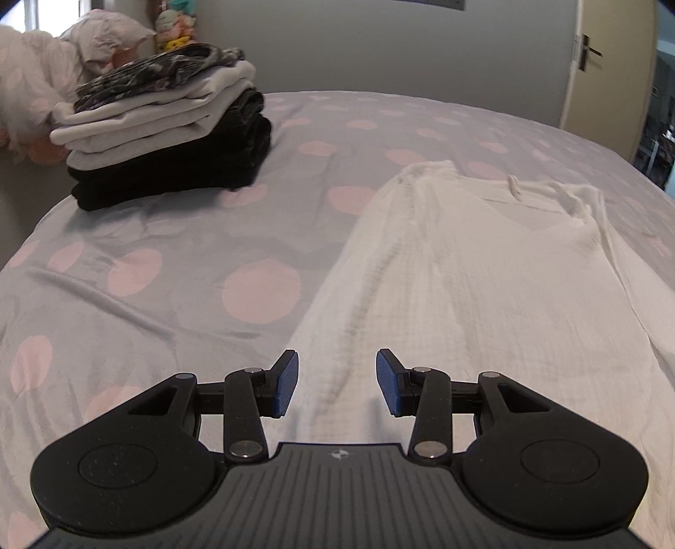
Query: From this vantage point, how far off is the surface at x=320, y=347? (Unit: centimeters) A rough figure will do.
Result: 22
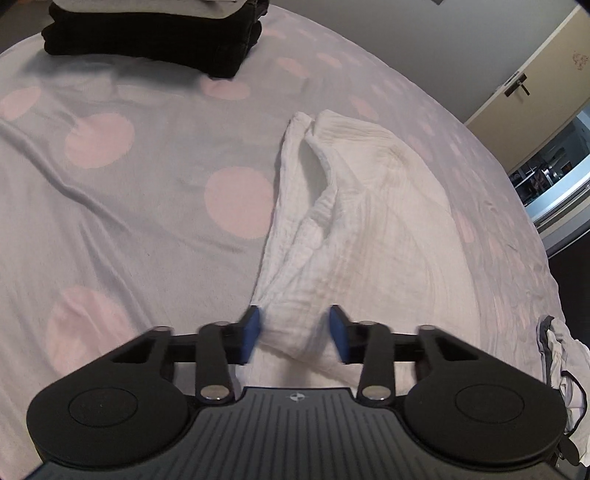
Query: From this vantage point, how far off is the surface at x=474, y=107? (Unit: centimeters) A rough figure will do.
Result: 151
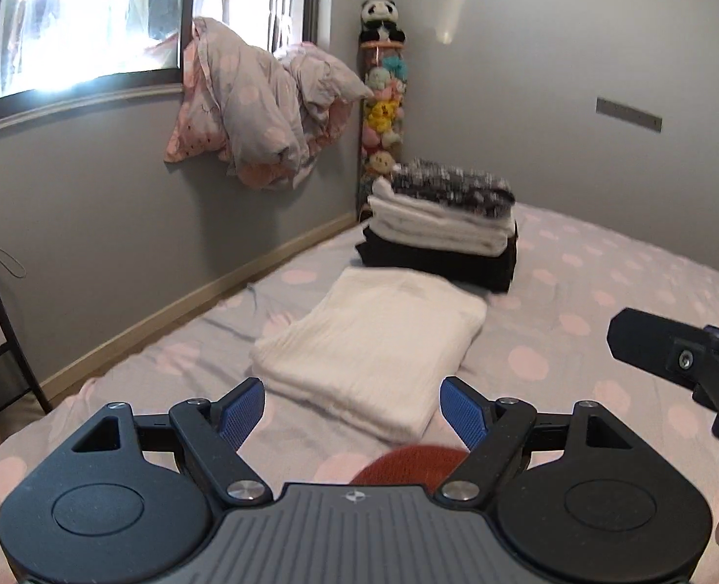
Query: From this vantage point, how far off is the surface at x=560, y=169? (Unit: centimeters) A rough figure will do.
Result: 175
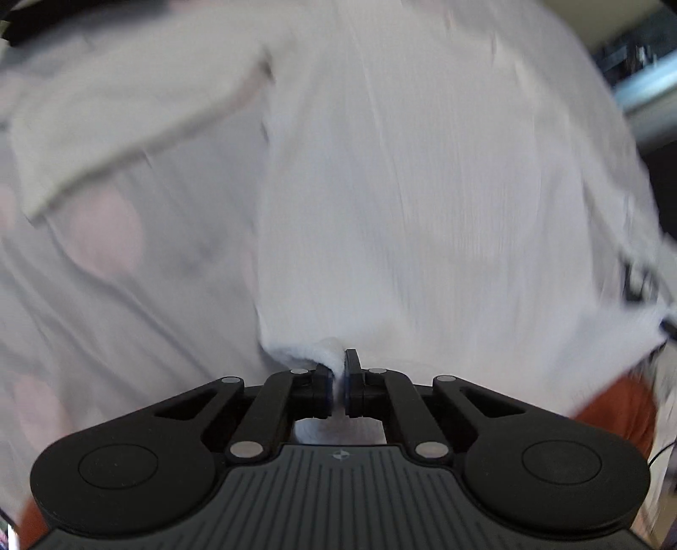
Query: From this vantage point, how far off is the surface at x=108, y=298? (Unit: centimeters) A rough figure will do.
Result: 18
